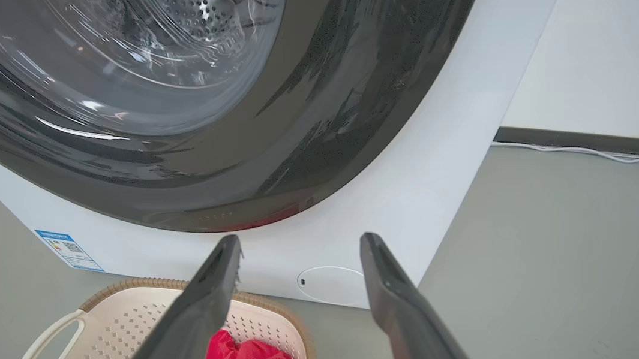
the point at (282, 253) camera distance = 398 mm
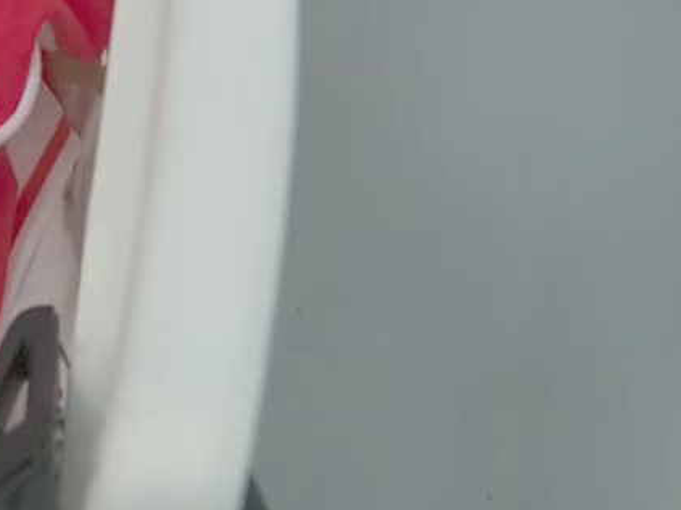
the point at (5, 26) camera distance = 130 mm
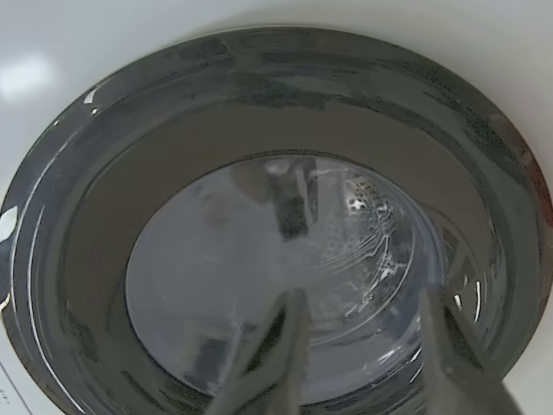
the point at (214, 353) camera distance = 556 mm
